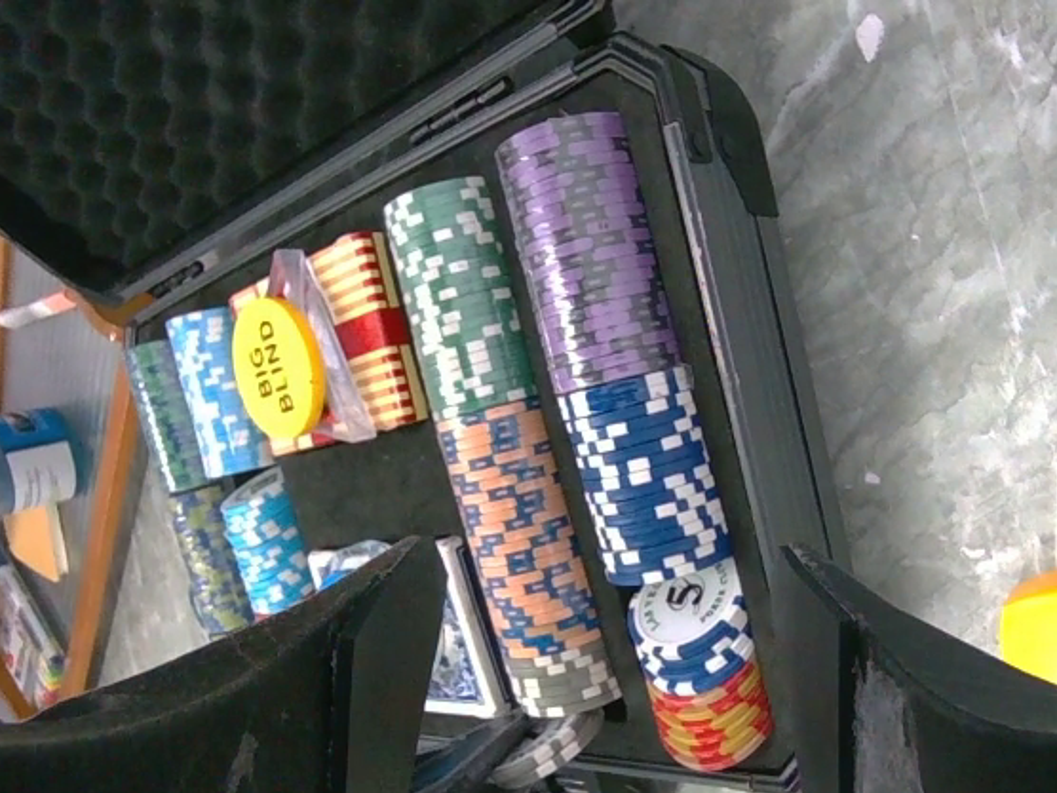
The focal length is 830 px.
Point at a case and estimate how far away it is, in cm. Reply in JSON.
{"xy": [172, 137], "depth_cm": 31.5}
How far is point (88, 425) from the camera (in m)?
0.53
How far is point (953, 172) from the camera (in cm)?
21.6
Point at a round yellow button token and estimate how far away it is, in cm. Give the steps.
Position in the image: (278, 366)
Endpoints: (255, 299), (301, 434)
Span in pixels = √((301 − 255)² + (434 − 299)²) = 143 px
Physical span ≈ 4.9 cm
Depth = focal length × physical span / span in pixels = 830 × 4.9 / 143 = 28.4 cm
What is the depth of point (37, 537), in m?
0.61
